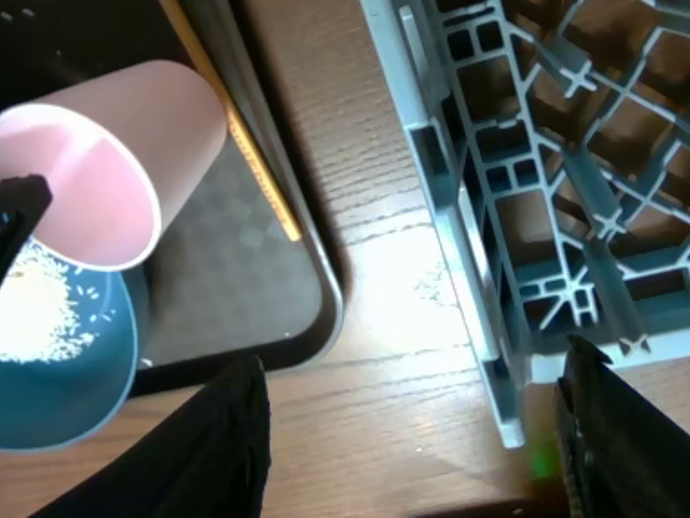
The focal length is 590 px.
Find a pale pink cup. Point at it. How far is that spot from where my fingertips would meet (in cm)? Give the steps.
Where the fingertips would meet: pixel (400, 405), depth ≈ 9.5 cm
Pale pink cup: pixel (120, 136), depth ≈ 22.2 cm
Ahead = object depth - fingertip depth = 22.2 - 9.5 = 12.7 cm
Right of the fingertips ≈ -10.7 cm
Down from the fingertips ≈ -5.5 cm
Total distance = √(ahead² + right² + down²) = √(12.7² + (-10.7)² + (-5.5)²) = 17.5 cm
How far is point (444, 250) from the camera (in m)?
0.21
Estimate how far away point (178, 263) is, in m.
0.34
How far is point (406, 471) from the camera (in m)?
0.38
